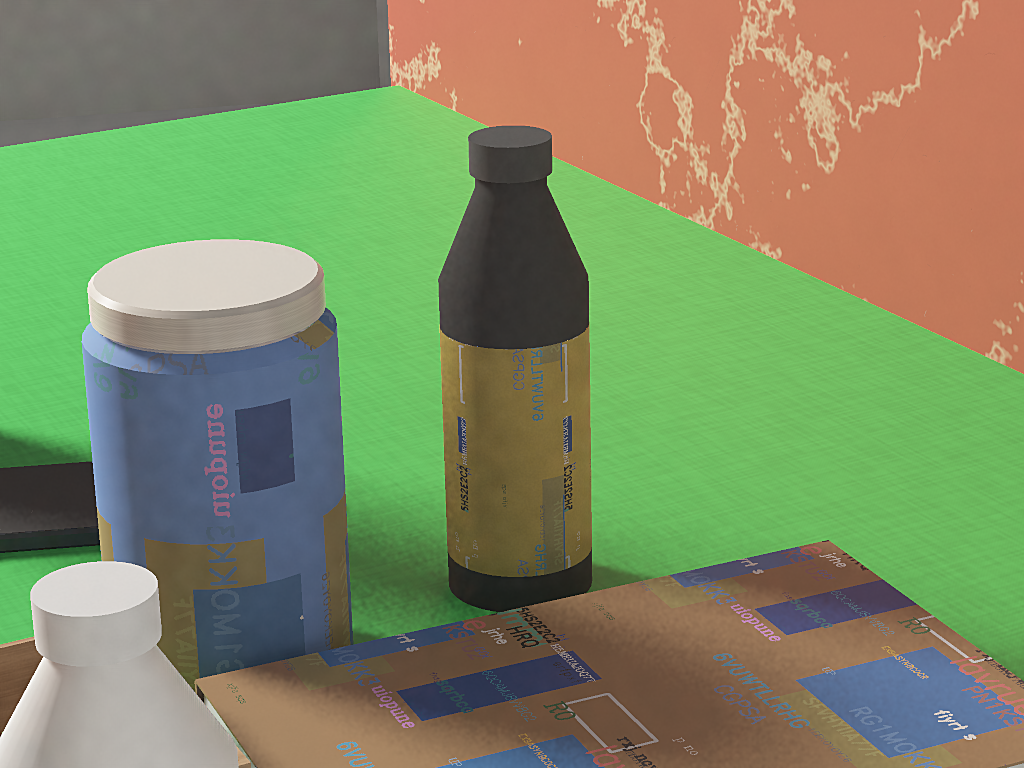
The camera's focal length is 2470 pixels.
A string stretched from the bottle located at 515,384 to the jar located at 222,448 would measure one hundred twenty-six millimetres.
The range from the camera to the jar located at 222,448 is eight hundred eight millimetres.
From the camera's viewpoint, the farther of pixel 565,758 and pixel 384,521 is pixel 384,521.
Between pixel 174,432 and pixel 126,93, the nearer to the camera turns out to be pixel 174,432.
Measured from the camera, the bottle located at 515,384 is eight hundred eighty-seven millimetres away.
